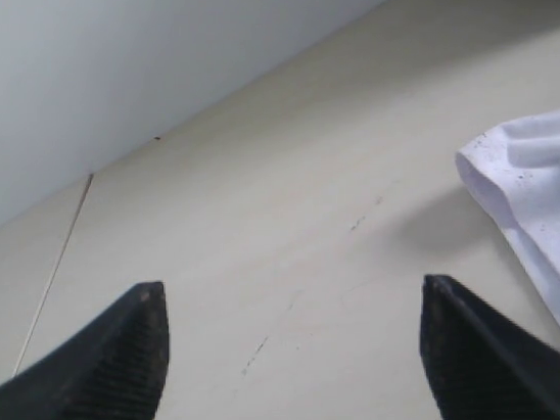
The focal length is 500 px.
The camera is separated from the surface at x=426, y=205 by 35.2 centimeters.
The estimated depth of the bare table at x=269, y=162 from the camera is 50.4 centimeters.
Of the two, the surface at x=104, y=131 and the surface at x=64, y=36, the one nearest the camera is the surface at x=64, y=36.
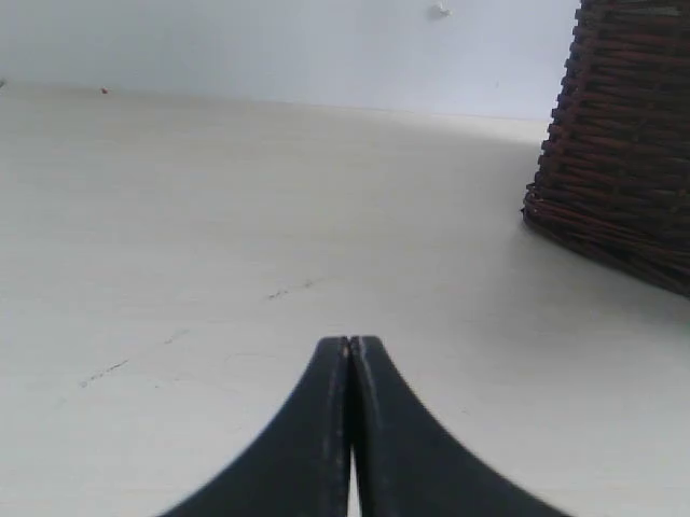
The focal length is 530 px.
The camera is separated from the basket at x=626, y=140 by 42.0 centimeters.
The estimated depth of the surface at x=446, y=217 from the camera is 47.2 centimeters.
Of the two, the surface at x=548, y=444 and the surface at x=275, y=164, the one nearest the camera is the surface at x=548, y=444.
